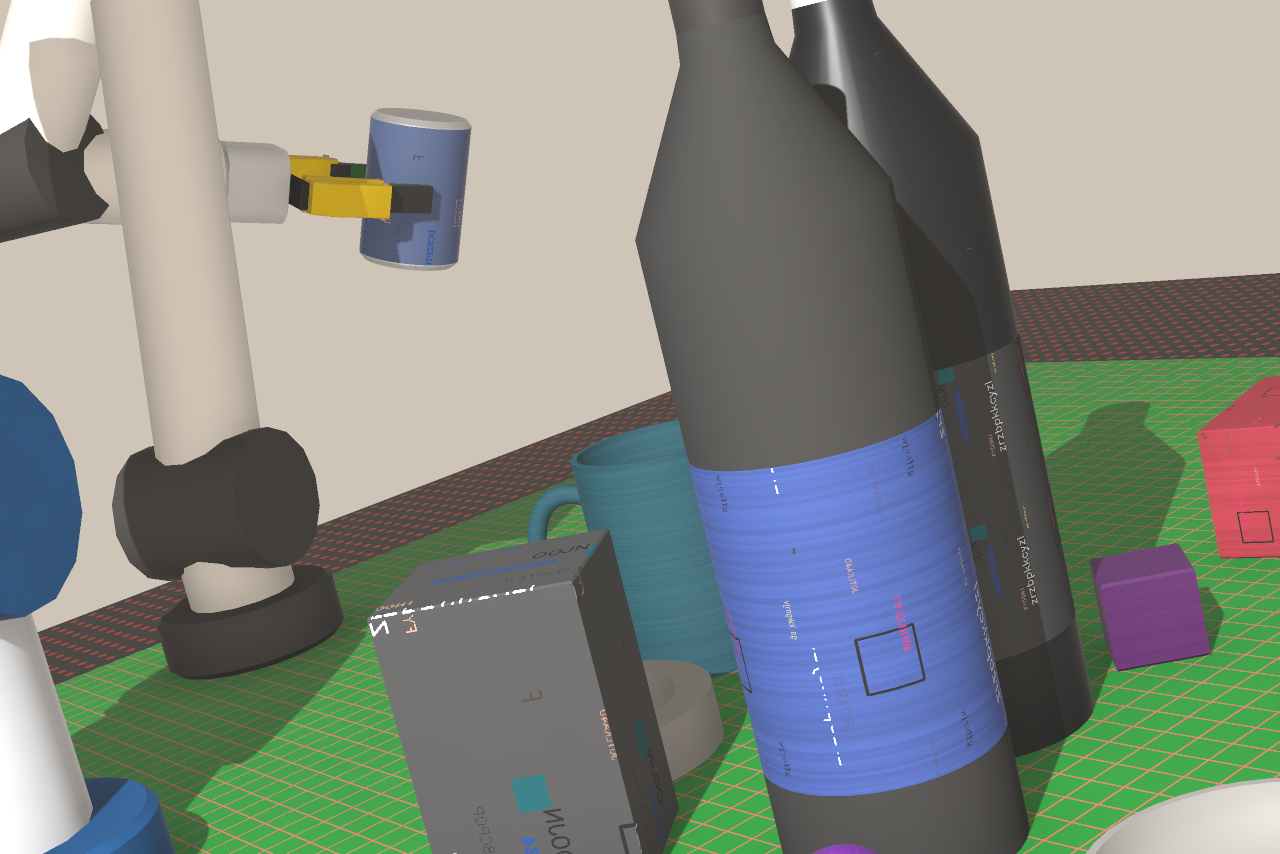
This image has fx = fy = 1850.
Out of the can at [418, 161] and the cube at [1149, 607], which is closer in?
Answer: the cube
Can you estimate how far the box at [526, 702] is from the cube at [1149, 607]?
Answer: 10.6 inches
Which has more distance from the camera: the surface at [1107, 788] or the surface at [167, 498]?
Answer: the surface at [167, 498]
Does the gap between the lens and the box at [526, 702] exceed 60 inches?
Answer: no
From where the camera stands, is the surface at [1155, 852] or the surface at [926, 91] closer?
Answer: the surface at [1155, 852]
